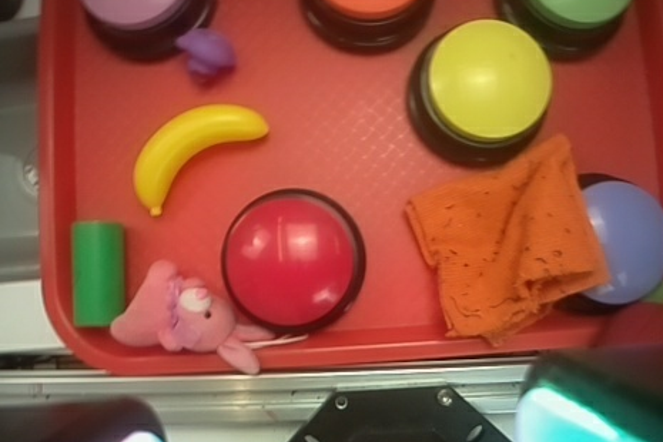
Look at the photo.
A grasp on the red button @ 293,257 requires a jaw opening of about 8.1 centimeters.
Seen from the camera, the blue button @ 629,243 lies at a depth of 26.3 centimeters.
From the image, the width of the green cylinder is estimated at 2.8 centimeters.
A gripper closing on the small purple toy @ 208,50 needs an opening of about 2.6 centimeters.
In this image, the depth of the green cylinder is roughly 26.1 centimeters.
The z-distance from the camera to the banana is 27.3 centimeters.
